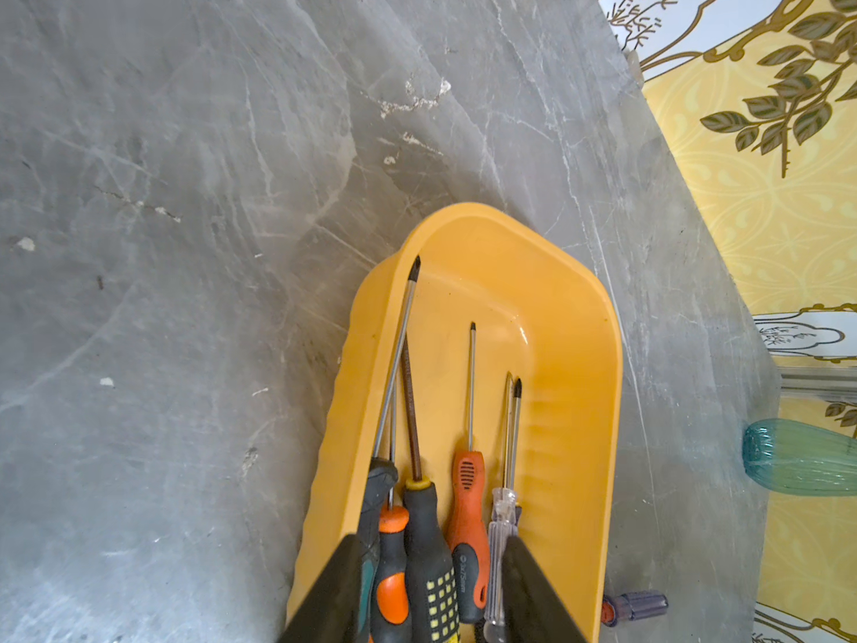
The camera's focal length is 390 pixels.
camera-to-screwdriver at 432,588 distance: 7.7 in.
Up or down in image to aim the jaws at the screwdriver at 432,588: Down.
